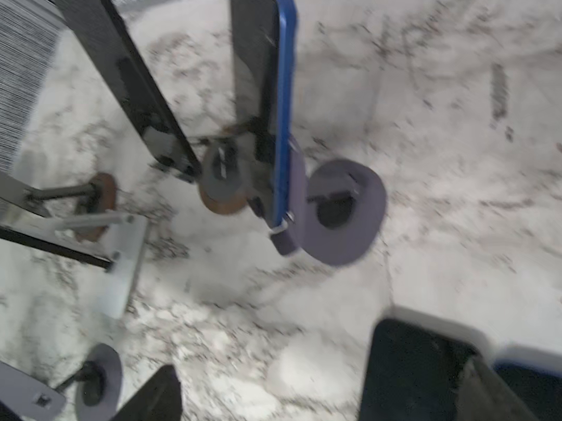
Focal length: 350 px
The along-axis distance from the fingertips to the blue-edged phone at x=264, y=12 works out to 11 cm.
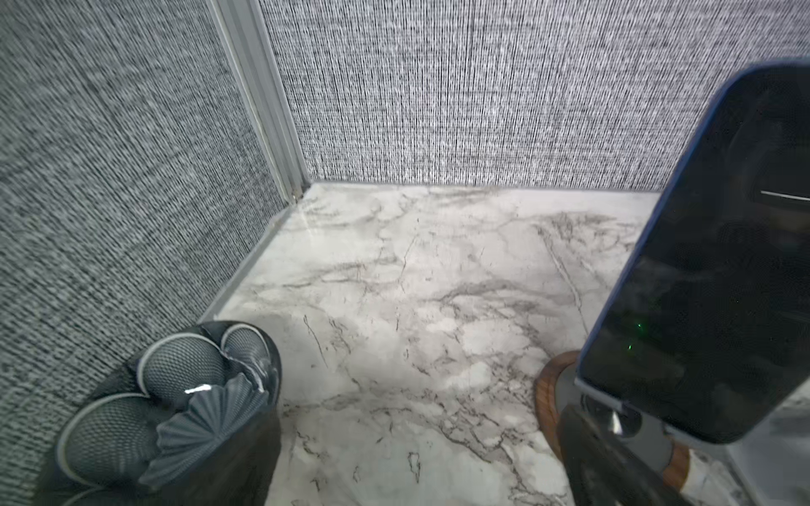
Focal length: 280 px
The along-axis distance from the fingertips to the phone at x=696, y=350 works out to 3 cm.
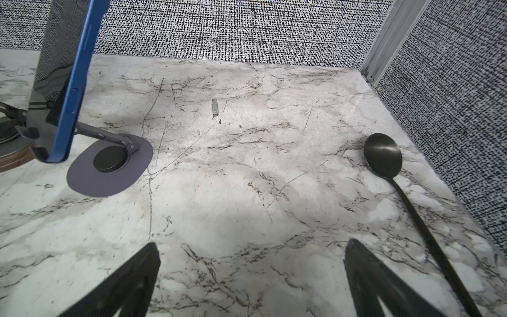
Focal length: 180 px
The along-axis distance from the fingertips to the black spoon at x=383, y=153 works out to 13 cm.
